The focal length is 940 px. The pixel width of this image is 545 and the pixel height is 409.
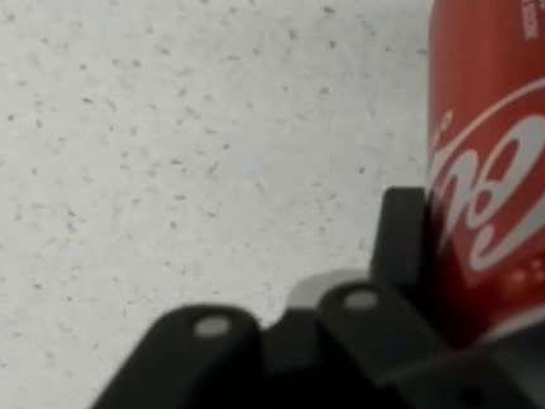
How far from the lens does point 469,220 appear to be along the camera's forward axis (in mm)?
130

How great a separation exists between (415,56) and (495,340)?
5.42 inches

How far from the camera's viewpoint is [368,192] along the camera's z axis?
283 mm

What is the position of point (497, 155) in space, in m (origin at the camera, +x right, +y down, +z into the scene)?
(0.033, -0.007, 0.133)

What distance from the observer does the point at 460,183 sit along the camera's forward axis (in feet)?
0.45

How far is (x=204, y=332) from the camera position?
0.12 m

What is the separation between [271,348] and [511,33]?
67mm

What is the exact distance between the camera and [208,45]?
0.830ft

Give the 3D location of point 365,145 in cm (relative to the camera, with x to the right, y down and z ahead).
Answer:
(2.7, -1.7, 26.9)

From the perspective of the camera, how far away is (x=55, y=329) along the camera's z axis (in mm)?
361

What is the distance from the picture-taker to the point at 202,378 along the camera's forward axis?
110 millimetres

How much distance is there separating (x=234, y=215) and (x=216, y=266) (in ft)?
0.09

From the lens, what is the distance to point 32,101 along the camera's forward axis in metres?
0.28

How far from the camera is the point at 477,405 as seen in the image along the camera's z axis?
9.4 cm

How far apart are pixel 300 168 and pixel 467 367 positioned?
0.602ft

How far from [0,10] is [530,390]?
0.19 m

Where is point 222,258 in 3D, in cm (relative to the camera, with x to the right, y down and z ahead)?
(-1.5, 1.8, 31.7)
